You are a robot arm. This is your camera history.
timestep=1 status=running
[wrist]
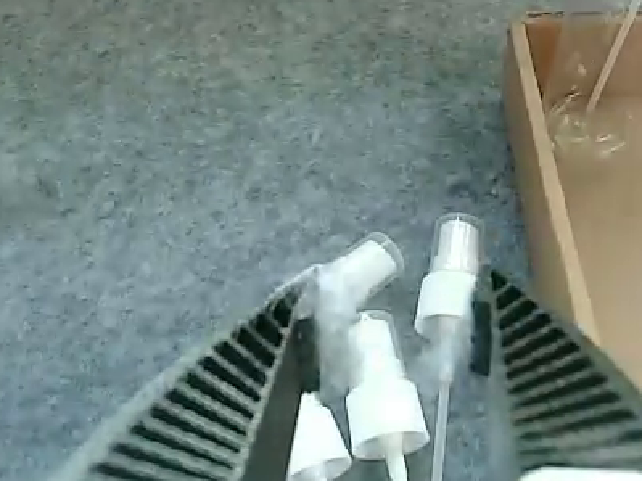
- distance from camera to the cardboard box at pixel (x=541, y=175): 229 mm
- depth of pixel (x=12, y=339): 252 mm
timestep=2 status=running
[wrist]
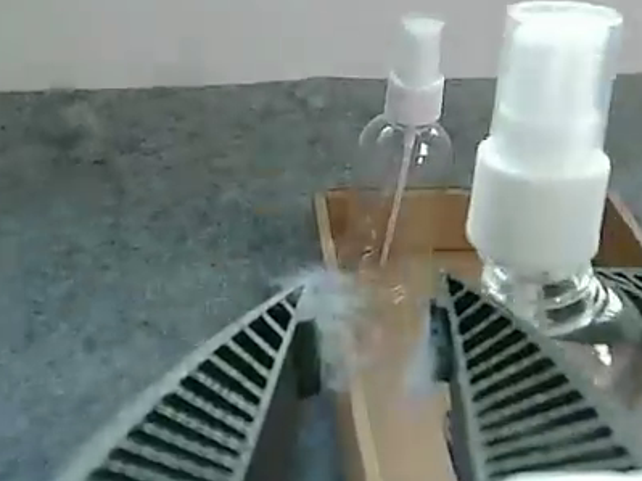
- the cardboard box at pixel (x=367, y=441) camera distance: 249 mm
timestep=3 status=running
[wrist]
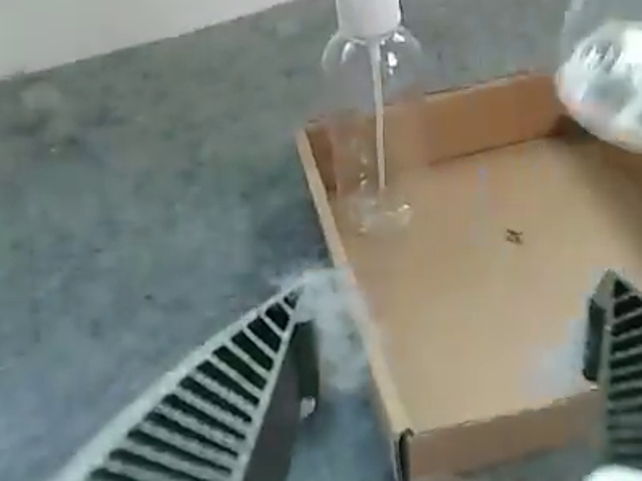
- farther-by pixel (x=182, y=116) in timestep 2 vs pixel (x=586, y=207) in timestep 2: 331 mm
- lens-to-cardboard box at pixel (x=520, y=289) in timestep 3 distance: 297 mm
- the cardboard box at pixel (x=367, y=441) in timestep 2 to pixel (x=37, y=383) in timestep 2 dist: 140 mm
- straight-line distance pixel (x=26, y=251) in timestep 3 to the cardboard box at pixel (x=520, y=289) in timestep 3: 221 mm
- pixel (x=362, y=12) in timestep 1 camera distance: 332 mm
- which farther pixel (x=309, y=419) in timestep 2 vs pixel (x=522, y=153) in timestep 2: pixel (x=309, y=419) in timestep 2
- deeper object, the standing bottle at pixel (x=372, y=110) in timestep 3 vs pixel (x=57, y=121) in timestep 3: pixel (x=57, y=121) in timestep 3
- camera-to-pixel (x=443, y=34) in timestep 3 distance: 419 mm
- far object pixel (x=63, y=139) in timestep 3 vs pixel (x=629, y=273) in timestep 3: pixel (x=63, y=139) in timestep 3
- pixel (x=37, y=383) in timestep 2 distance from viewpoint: 303 mm
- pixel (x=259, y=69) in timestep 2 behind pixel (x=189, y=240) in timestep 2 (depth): 104 mm
